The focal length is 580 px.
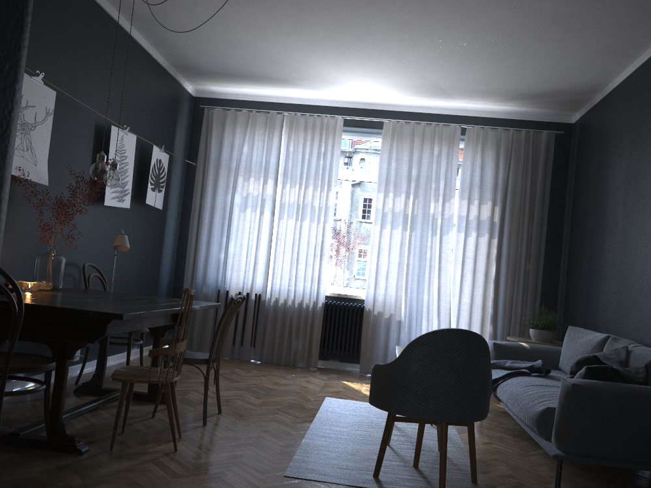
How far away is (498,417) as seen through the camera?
4698mm

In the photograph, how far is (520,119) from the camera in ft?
21.0

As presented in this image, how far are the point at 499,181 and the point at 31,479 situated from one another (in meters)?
5.10

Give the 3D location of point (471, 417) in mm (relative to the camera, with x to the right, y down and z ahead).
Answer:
(714, 850, 2821)

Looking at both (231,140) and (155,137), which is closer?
(155,137)

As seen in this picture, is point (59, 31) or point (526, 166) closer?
point (59, 31)

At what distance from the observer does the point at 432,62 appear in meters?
5.20

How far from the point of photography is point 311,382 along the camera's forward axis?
5443 mm

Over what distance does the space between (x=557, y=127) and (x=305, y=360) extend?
3738 millimetres

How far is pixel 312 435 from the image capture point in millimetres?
3601

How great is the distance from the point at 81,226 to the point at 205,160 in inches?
85.4

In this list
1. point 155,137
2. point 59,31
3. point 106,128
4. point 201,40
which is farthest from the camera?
point 155,137

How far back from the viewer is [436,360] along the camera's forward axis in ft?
9.08

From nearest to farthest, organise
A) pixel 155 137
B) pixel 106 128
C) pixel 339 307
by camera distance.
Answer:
1. pixel 106 128
2. pixel 155 137
3. pixel 339 307

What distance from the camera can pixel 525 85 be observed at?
5.52m

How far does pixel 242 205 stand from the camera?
21.2ft

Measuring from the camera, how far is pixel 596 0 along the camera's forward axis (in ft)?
12.7

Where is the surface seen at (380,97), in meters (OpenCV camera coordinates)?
(0.60, -1.59, 6.30)

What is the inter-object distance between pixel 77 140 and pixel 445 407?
3387mm

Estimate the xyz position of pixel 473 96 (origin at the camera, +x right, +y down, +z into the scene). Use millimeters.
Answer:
(1519, -1515, 5974)

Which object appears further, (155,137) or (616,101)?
(155,137)

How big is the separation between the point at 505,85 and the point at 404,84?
0.97m

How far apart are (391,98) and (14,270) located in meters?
4.10
